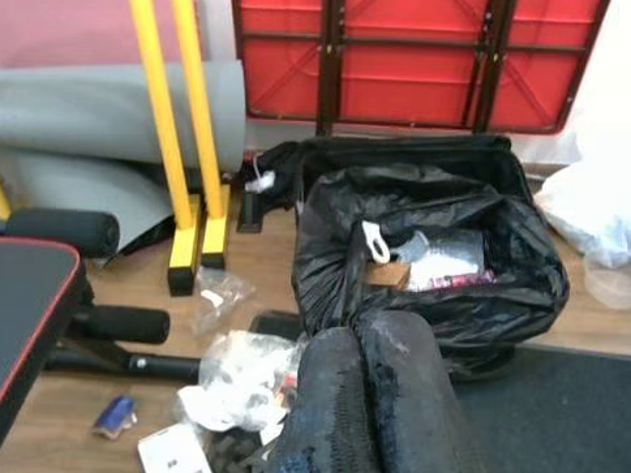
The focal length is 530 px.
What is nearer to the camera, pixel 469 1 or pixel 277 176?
pixel 469 1

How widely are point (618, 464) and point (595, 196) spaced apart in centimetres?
65.2

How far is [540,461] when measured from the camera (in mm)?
879

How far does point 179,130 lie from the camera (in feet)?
3.89

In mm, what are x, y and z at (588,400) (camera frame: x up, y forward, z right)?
(-314, 975, 523)

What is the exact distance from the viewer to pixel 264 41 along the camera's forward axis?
4.244 ft

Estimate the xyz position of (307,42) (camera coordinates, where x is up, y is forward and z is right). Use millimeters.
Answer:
(467, 1285, -17)

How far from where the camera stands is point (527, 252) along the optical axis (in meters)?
0.99

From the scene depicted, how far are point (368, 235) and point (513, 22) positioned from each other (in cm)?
58.8

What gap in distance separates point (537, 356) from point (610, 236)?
40.2 centimetres

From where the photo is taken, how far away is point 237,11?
1.25 metres

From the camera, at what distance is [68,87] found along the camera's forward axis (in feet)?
3.74

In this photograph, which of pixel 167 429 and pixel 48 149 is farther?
pixel 48 149

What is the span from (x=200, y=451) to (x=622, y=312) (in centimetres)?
95.2

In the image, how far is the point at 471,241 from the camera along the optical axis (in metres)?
1.10

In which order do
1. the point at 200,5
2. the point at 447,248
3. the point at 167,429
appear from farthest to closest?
the point at 200,5, the point at 447,248, the point at 167,429

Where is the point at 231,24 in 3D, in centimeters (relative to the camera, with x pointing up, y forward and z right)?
(52.1, 131.6, -20.3)

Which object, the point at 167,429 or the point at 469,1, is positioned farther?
the point at 469,1

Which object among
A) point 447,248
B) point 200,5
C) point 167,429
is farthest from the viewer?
point 200,5

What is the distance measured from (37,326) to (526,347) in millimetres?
910

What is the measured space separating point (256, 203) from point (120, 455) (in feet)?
2.31

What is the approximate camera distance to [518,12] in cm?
120.5

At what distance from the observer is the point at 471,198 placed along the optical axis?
3.471 feet
